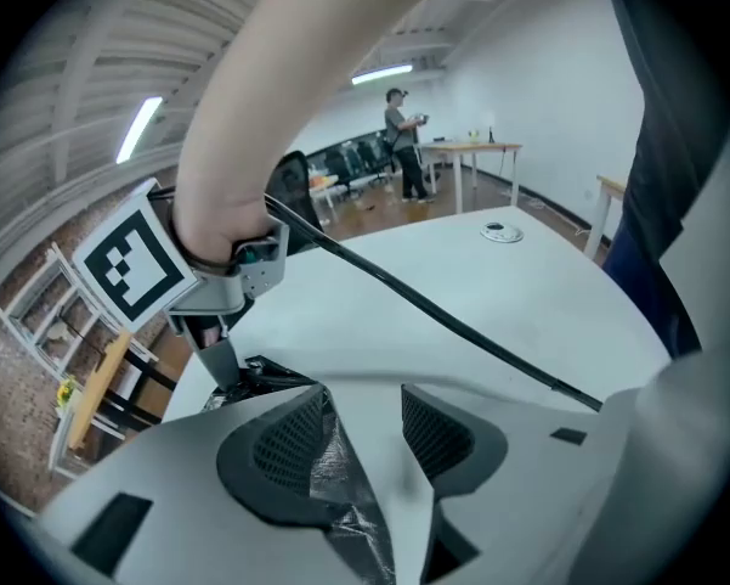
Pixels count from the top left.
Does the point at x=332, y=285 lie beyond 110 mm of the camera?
Yes.

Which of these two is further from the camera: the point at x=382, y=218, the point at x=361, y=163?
The point at x=361, y=163.

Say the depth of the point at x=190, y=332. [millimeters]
111 mm.

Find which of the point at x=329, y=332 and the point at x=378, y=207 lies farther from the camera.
The point at x=378, y=207.

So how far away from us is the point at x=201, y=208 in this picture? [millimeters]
87 mm.

